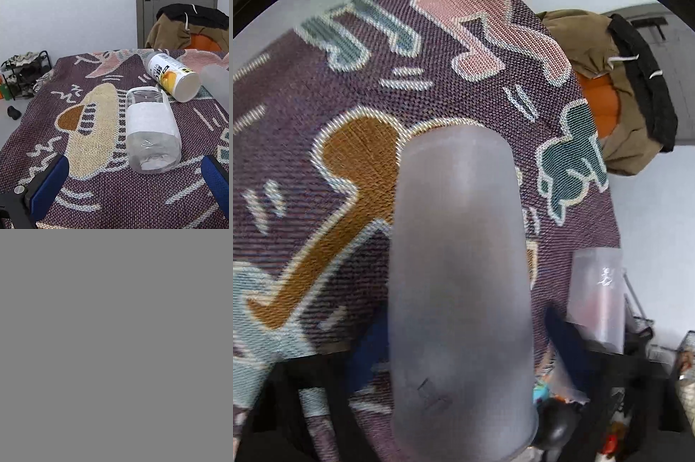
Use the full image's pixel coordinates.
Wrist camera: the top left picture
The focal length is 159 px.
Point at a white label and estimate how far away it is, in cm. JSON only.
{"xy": [150, 128], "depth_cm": 16.0}
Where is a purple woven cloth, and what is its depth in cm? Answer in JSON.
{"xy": [107, 201], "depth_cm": 15.6}
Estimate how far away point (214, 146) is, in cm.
20.9
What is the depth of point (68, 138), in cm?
22.8
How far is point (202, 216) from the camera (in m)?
0.133
